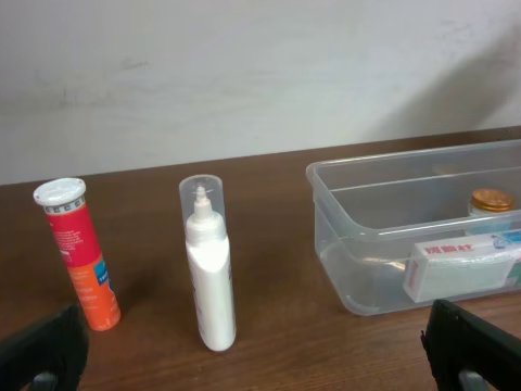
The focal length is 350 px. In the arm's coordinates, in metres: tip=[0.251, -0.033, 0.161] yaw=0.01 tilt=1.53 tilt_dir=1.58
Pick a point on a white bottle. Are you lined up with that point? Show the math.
White bottle: at (206, 232)
Going straight down, the gripper lands: below the image
Gap right in the image ≈ -0.036 m
Gap up in the image ≈ 0.130 m
Image right, in the arm's axes = (cos(yaw), sin(yaw)) = (cos(0.01), sin(0.01)) = (1.000, 0.010)
Image up, in the arm's axes = (-sin(yaw), cos(yaw)) = (-0.010, 1.000)
Move = gap right × image right + gap up × image up = -0.036 × (1.000, 0.010) + 0.130 × (-0.010, 1.000) = (-0.037, 0.130) m
New position = tip + move = (0.251, -0.033) + (-0.037, 0.130) = (0.214, 0.097) m
Distance to move = √((-0.037)² + 0.130²) = 0.135 m
Lined up (within 0.02 m)? 0.135 ≥ 0.02, so no
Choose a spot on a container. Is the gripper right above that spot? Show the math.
Container: at (392, 197)
Going straight down, the gripper lands: below the image
Gap right in the image ≈ 0.148 m
Gap up in the image ≈ 0.280 m
Image right, in the arm's axes = (cos(yaw), sin(yaw)) = (cos(0.01), sin(0.01)) = (1.000, 0.010)
Image up, in the arm's axes = (-sin(yaw), cos(yaw)) = (-0.010, 1.000)
Move = gap right × image right + gap up × image up = 0.148 × (1.000, 0.010) + 0.280 × (-0.010, 1.000) = (0.145, 0.281) m
New position = tip + move = (0.251, -0.033) + (0.145, 0.281) = (0.396, 0.248) m
Distance to move = √(0.145² + 0.281²) = 0.316 m
Lined up (within 0.02 m)? 0.316 ≥ 0.02, so no
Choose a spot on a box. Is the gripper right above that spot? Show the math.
Box: at (461, 265)
Going straight down, the gripper lands: below the image
Gap right in the image ≈ 0.169 m
Gap up in the image ≈ 0.163 m
Image right, in the arm's axes = (cos(yaw), sin(yaw)) = (cos(0.01), sin(0.01)) = (1.000, 0.010)
Image up, in the arm's axes = (-sin(yaw), cos(yaw)) = (-0.010, 1.000)
Move = gap right × image right + gap up × image up = 0.169 × (1.000, 0.010) + 0.163 × (-0.010, 1.000) = (0.167, 0.165) m
New position = tip + move = (0.251, -0.033) + (0.167, 0.165) = (0.418, 0.132) m
Distance to move = √(0.167² + 0.165²) = 0.235 m
Lined up (within 0.02 m)? 0.235 ≥ 0.02, so no
